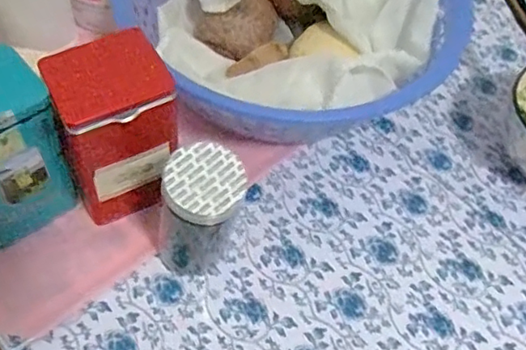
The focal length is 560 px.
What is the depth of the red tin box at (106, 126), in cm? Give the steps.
Endpoints: (91, 40), (152, 206)
Actual span ≈ 13.8 cm
Span in the image = √((152 − 91)² + (206 − 40)²) = 177 px
Distance from the camera = focal length × actual span ÷ span in the image = 560 × 13.8 ÷ 177 = 43.7 cm
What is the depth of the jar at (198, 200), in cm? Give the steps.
Endpoints: (204, 141), (199, 275)
Actual span ≈ 10.2 cm
Span in the image = √((204 − 199)² + (275 − 141)²) = 134 px
Distance from the camera = focal length × actual span ÷ span in the image = 560 × 10.2 ÷ 134 = 42.6 cm
